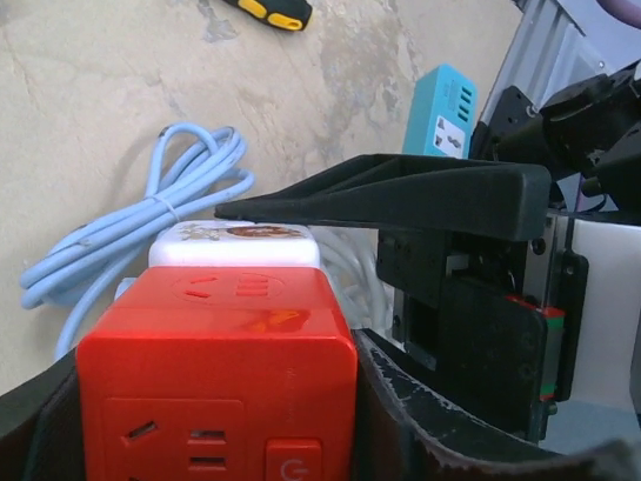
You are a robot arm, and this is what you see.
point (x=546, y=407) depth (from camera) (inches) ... 6.8
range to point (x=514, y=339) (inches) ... 6.8
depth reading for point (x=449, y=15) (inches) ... 22.3
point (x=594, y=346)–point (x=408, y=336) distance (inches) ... 3.3
